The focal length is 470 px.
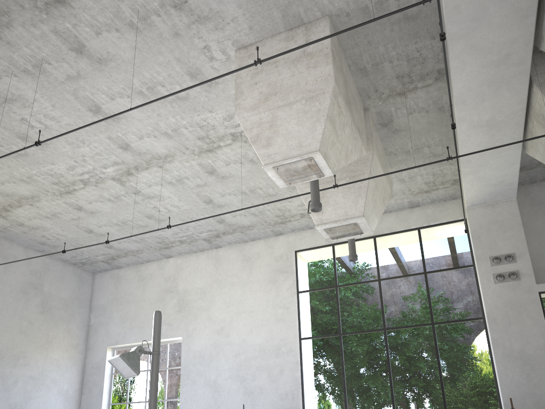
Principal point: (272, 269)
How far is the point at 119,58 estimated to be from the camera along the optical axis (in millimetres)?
9354

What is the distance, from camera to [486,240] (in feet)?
45.5

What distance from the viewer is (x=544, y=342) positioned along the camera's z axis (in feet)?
40.9

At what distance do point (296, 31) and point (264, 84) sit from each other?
118cm

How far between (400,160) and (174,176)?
645cm

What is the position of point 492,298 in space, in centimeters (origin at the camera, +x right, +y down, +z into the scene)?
(626, 82, 1334)

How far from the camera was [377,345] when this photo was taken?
26.5m

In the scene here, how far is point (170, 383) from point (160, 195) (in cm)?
1501

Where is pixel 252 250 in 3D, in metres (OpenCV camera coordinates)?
(-0.79, -0.73, 18.08)

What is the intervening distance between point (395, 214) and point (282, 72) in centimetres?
876

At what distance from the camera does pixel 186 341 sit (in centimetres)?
1805

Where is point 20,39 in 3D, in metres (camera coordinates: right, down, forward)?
(-4.77, -4.35, 8.85)

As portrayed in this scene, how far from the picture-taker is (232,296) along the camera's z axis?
1781 centimetres

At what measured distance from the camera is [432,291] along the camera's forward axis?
101ft

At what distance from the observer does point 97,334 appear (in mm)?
19990

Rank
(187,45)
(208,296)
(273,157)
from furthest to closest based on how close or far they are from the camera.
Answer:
1. (208,296)
2. (187,45)
3. (273,157)

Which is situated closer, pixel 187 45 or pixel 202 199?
pixel 187 45

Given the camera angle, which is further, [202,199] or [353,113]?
[202,199]

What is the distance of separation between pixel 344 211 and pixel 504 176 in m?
5.31

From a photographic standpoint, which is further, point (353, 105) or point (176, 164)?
point (176, 164)

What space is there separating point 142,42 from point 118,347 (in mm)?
13809

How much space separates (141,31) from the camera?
8.76 metres

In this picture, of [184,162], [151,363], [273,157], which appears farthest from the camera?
[184,162]
